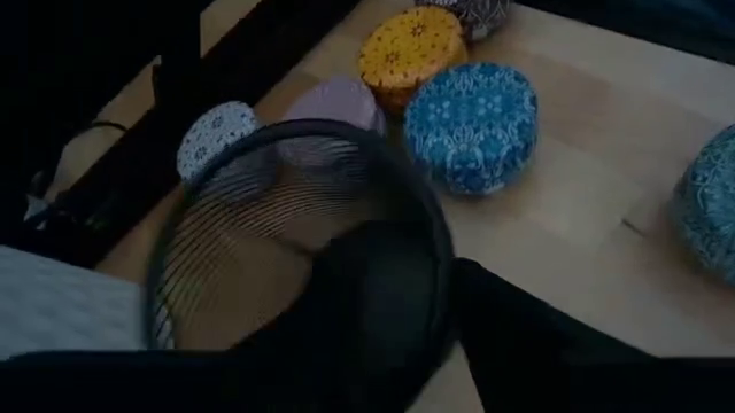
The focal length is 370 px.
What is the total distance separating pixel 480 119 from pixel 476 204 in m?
0.05

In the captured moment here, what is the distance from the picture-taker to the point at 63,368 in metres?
0.03

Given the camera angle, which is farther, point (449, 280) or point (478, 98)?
point (478, 98)

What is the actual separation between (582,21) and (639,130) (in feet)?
0.27

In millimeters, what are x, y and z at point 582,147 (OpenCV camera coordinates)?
(110, -32, 190)

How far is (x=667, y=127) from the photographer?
17.9cm

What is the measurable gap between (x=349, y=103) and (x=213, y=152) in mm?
94

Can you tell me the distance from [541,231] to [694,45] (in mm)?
126

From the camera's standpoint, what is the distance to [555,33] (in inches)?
8.89

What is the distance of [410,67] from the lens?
8.13 inches

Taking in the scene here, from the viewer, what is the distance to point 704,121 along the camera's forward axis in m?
0.17

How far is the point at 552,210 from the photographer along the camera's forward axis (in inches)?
7.18

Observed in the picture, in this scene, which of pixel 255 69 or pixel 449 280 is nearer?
pixel 449 280

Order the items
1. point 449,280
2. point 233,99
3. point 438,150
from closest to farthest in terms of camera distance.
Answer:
1. point 449,280
2. point 438,150
3. point 233,99

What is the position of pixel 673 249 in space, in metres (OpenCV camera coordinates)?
(0.130, 0.017, 0.157)

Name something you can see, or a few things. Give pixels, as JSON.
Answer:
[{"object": "black mesh cup", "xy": [298, 240]}]

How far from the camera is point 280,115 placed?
0.28 meters

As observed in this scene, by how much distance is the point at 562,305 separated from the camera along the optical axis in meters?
0.16
